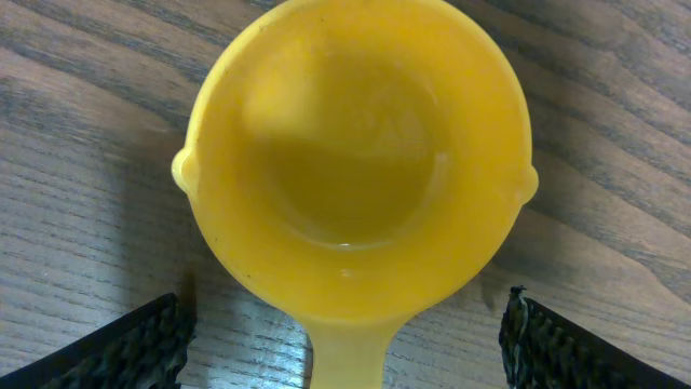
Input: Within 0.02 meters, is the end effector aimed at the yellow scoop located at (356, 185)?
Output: No.
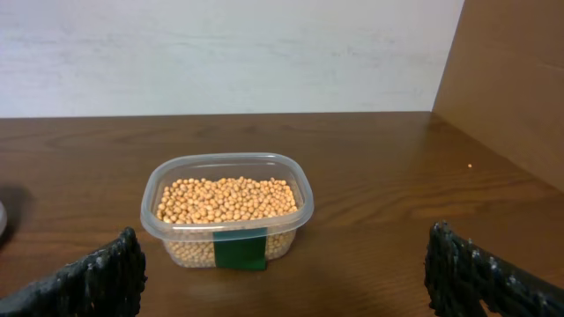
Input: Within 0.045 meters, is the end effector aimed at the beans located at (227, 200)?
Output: No.
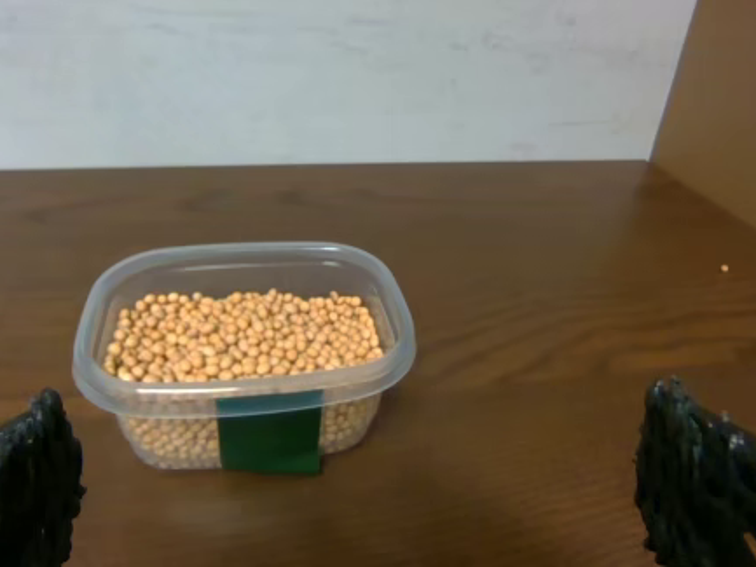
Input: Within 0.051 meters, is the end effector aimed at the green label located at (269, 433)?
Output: No.
